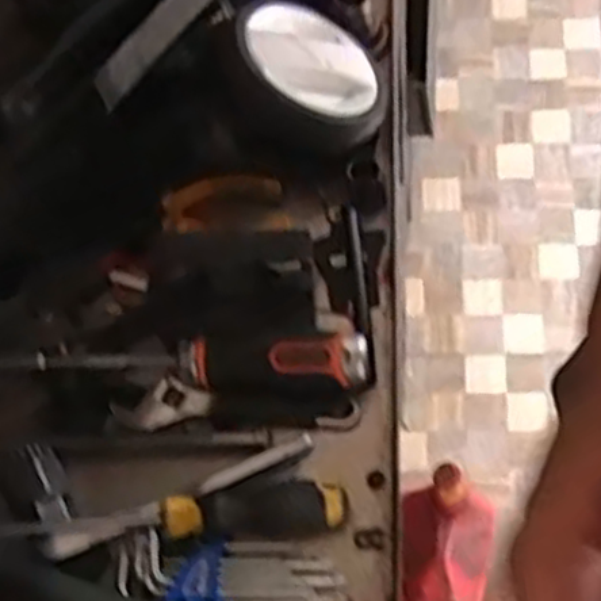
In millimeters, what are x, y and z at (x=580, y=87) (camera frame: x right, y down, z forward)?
(517, -387, 1751)

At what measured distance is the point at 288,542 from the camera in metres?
0.541

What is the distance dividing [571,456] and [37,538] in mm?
353

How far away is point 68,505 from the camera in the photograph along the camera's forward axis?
55.3 cm

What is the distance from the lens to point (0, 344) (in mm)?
621

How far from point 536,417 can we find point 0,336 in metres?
1.035

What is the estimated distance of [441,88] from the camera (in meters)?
1.782

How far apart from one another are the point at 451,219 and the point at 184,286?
1.122 metres

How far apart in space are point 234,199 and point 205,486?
0.649ft

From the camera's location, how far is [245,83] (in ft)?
2.095

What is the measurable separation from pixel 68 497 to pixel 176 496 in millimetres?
62

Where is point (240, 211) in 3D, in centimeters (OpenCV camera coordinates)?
(-3.8, -5.6, 65.0)

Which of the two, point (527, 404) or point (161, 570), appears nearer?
point (161, 570)

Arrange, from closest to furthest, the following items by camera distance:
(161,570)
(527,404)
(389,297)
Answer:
(161,570), (389,297), (527,404)

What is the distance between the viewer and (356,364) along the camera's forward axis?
0.561 metres

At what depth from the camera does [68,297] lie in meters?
0.630

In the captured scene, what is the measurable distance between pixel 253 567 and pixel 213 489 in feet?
0.171

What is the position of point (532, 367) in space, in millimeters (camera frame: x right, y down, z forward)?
(385, 111, 1524)

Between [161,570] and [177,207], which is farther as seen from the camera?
[177,207]

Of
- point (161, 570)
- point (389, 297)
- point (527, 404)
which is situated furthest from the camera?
point (527, 404)

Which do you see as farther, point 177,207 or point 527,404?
point 527,404

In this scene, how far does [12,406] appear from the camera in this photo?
60.4 cm

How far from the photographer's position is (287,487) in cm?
55.0
